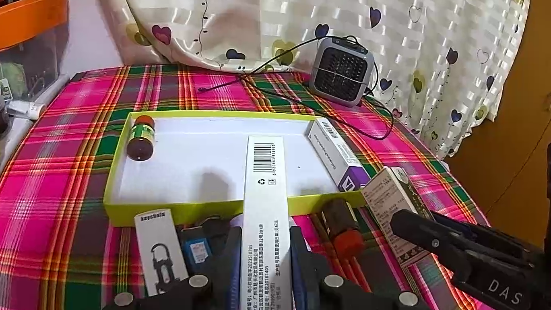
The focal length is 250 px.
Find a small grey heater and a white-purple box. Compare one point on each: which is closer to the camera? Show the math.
Small grey heater: pixel (343, 71), depth ≈ 45.5 cm
White-purple box: pixel (335, 154), depth ≈ 30.0 cm
Compare the depths: 30.0 < 45.5
Closer: white-purple box
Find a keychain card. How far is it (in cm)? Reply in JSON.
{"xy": [159, 251], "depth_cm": 15.2}
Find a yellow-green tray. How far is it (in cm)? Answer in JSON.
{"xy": [172, 206], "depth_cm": 19.1}
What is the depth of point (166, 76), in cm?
45.3
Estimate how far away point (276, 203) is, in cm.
12.2
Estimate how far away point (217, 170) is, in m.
0.28
